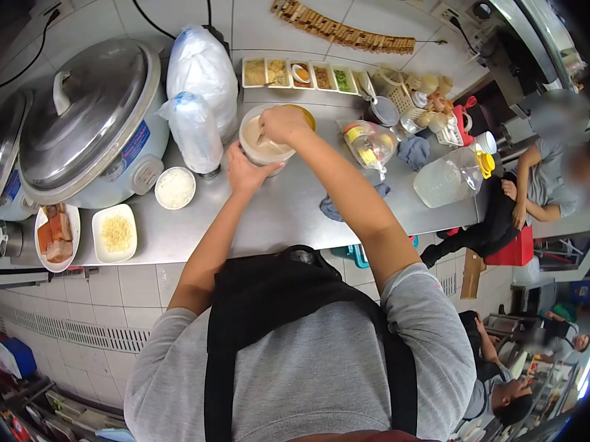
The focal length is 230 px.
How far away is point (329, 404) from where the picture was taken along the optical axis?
0.452 feet

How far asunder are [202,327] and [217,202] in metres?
0.442

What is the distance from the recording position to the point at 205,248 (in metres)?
0.386

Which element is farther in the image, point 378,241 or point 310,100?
point 310,100

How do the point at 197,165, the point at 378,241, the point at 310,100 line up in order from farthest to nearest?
the point at 310,100 → the point at 197,165 → the point at 378,241

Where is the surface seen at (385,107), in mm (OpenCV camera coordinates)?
(304, -373, 642)

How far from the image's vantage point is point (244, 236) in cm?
58.1

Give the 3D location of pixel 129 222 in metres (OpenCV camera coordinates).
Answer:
(-0.441, 0.005, 0.490)

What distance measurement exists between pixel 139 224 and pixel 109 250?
0.418ft

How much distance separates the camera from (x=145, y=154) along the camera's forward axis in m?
0.423

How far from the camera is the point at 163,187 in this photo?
472mm

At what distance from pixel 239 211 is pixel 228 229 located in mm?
46

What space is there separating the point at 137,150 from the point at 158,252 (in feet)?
0.880

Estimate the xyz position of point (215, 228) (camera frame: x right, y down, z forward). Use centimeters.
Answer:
(-15.1, 1.5, 41.4)

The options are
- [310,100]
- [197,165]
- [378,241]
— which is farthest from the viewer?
[310,100]

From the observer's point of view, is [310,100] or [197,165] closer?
[197,165]

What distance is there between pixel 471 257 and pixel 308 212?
2146 mm

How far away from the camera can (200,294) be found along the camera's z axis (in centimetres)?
33.6

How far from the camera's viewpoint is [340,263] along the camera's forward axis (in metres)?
1.302

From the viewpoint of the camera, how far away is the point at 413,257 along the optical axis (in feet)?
0.979

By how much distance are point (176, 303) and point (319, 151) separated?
0.342 metres

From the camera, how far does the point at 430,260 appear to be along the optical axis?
1.181 meters
